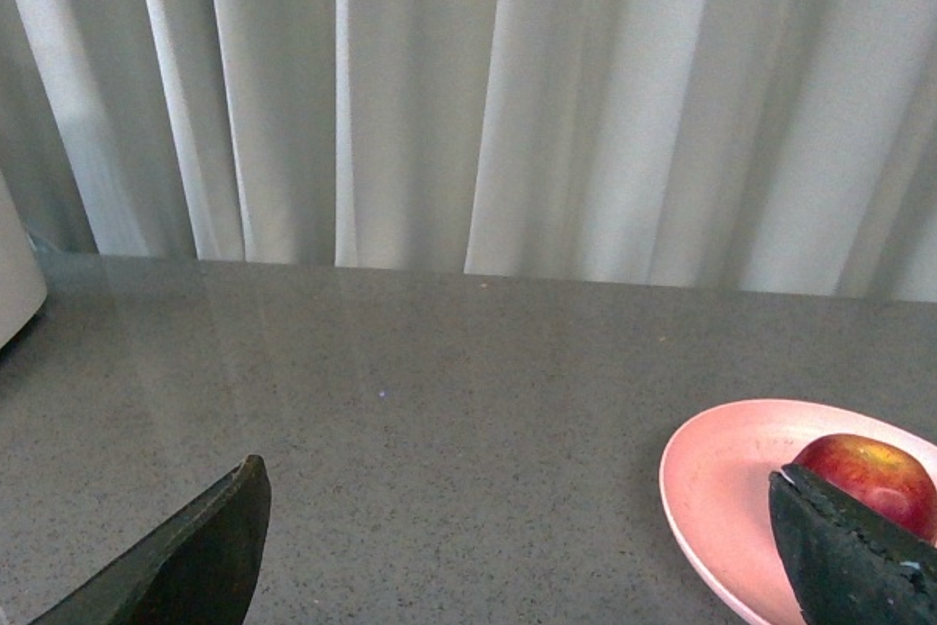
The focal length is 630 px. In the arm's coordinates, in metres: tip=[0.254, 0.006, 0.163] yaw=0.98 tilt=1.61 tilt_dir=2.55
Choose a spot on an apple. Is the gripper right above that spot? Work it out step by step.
Apple: pixel (883, 475)
Where the gripper would land: below the picture
Gap right in the picture ≈ 0.236 m
Gap up in the picture ≈ 0.196 m
Picture right, in the arm's axes = (cos(yaw), sin(yaw)) = (cos(0.98), sin(0.98)) = (0.557, 0.830)
Picture up, in the arm's axes = (-sin(yaw), cos(yaw)) = (-0.830, 0.557)
Move = gap right · picture right + gap up · picture up = 0.236 · (0.557, 0.830) + 0.196 · (-0.830, 0.557) = (-0.031, 0.305) m
Target = tip + move = (0.254, 0.006) + (-0.031, 0.305) = (0.223, 0.311) m
Length of the move = √((-0.031)² + 0.305²) = 0.307 m
Lined up (within 0.02 m)? 0.307 ≥ 0.02, so no
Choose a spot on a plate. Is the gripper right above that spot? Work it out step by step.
Plate: pixel (723, 455)
Where the gripper would land: below the picture
Gap right in the picture ≈ 0.194 m
Gap up in the picture ≈ 0.289 m
Picture right, in the arm's axes = (cos(yaw), sin(yaw)) = (cos(0.98), sin(0.98)) = (0.557, 0.830)
Picture up, in the arm's axes = (-sin(yaw), cos(yaw)) = (-0.830, 0.557)
Move = gap right · picture right + gap up · picture up = 0.194 · (0.557, 0.830) + 0.289 · (-0.830, 0.557) = (-0.132, 0.322) m
Target = tip + move = (0.254, 0.006) + (-0.132, 0.322) = (0.122, 0.328) m
Length of the move = √((-0.132)² + 0.322²) = 0.348 m
Lined up (within 0.02 m)? 0.348 ≥ 0.02, so no
